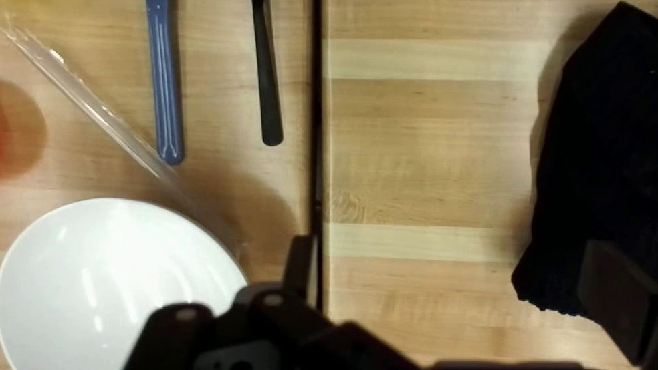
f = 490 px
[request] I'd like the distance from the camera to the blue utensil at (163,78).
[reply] About 35.2 centimetres
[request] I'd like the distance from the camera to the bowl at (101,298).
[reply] About 37.4 centimetres
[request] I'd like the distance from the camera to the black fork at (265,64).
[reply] About 34.5 centimetres
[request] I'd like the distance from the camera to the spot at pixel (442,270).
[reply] About 36.5 centimetres
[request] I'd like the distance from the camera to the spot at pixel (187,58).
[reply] About 35.5 centimetres
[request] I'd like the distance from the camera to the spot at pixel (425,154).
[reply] About 34.8 centimetres
